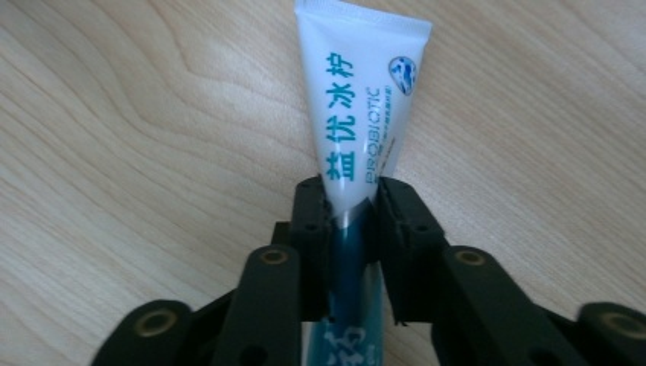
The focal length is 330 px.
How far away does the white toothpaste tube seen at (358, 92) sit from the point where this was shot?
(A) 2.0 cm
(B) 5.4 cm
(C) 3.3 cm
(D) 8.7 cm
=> D
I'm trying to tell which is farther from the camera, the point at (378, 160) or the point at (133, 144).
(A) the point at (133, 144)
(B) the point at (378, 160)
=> A
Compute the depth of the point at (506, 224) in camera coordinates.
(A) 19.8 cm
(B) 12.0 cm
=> B
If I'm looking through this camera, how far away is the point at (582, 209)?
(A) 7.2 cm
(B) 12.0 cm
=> B
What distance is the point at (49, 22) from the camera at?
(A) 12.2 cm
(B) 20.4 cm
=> A
